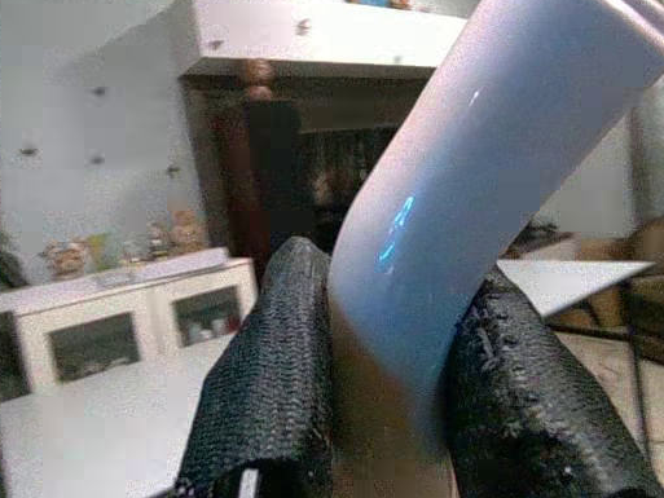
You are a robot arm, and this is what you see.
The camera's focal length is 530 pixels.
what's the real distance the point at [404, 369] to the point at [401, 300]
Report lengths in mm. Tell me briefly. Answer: Looks like 10mm.
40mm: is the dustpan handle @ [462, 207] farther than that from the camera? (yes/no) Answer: yes
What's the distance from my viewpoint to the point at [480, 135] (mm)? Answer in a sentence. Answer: That's 66mm.
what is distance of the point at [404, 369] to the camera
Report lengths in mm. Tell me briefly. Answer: 72mm from the camera.
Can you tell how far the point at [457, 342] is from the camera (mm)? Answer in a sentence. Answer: The point at [457, 342] sits about 71mm away.
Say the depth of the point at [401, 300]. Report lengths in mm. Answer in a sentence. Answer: It's about 70mm away.
